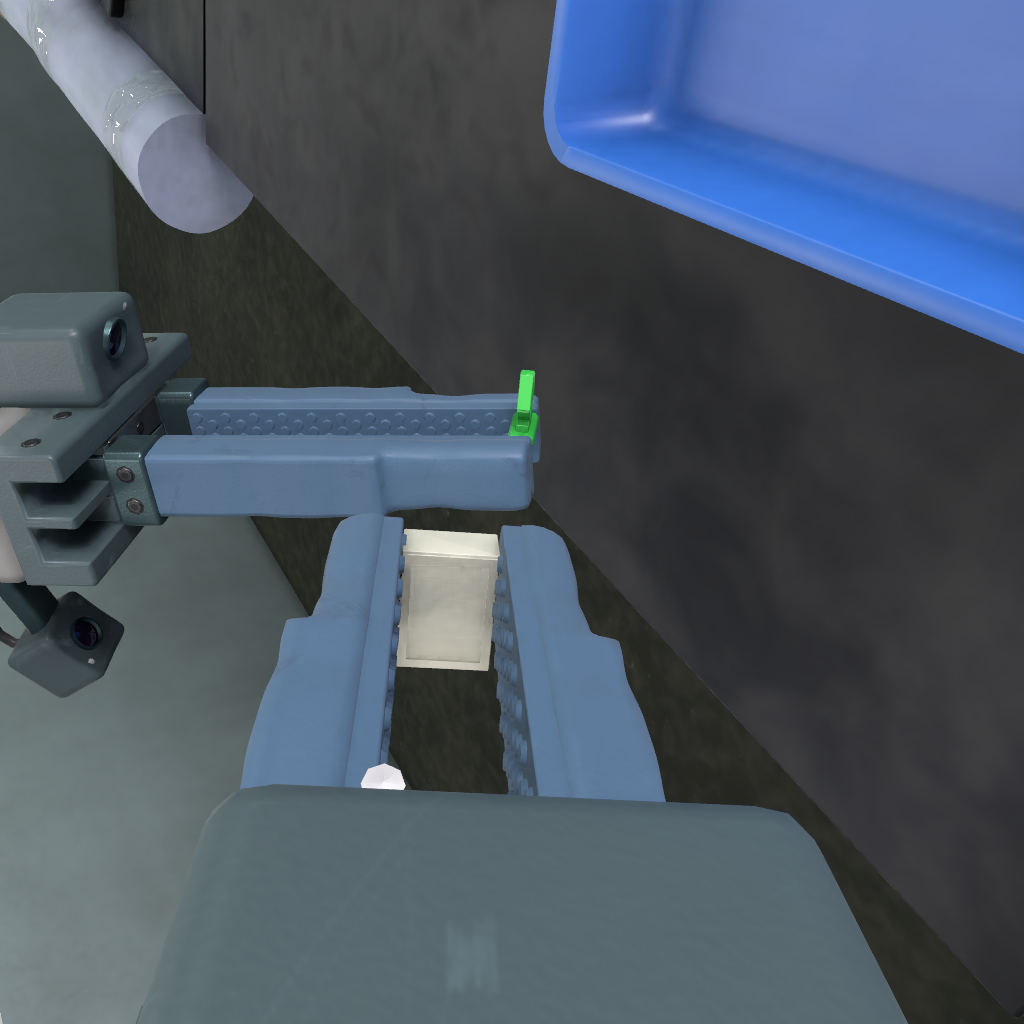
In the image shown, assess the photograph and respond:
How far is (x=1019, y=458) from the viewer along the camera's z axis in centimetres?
21.1

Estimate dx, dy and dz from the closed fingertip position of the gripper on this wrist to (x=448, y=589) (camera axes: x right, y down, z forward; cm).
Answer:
(0.0, 0.4, -0.7)

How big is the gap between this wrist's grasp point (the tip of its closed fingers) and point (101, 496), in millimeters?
127

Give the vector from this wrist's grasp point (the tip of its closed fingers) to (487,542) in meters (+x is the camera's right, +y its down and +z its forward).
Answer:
(0.007, -0.004, -0.004)

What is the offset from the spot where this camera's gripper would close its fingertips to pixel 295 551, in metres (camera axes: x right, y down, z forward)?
(-0.653, 0.112, 2.810)

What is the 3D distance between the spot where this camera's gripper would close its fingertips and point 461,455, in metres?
0.078

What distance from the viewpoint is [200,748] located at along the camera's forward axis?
8.287 ft

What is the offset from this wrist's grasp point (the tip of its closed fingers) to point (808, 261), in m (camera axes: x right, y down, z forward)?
(0.073, -0.062, 0.037)

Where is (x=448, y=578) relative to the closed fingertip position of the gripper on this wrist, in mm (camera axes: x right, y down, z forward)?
(0, 2, -8)

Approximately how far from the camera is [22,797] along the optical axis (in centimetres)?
232.1

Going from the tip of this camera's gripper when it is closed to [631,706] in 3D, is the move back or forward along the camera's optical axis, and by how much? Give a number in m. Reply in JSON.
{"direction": "back", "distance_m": 0.051}

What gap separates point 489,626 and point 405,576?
0.017m

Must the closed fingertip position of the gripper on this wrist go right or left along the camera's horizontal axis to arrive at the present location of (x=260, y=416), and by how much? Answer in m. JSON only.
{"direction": "left", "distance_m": 0.060}

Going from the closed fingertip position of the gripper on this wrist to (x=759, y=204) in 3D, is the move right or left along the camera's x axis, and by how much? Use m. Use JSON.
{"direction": "right", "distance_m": 0.067}

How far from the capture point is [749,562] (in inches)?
11.23

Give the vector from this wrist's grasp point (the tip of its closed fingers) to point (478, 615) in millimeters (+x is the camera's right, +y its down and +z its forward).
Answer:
(5, 8, -5)

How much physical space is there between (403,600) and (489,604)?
0.047 feet

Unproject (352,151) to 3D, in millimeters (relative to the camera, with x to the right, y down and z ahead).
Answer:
(-74, -168, 452)

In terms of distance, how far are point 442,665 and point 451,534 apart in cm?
2.2

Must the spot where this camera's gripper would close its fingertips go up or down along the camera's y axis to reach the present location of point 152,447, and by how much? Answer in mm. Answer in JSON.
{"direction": "up", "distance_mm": 26}
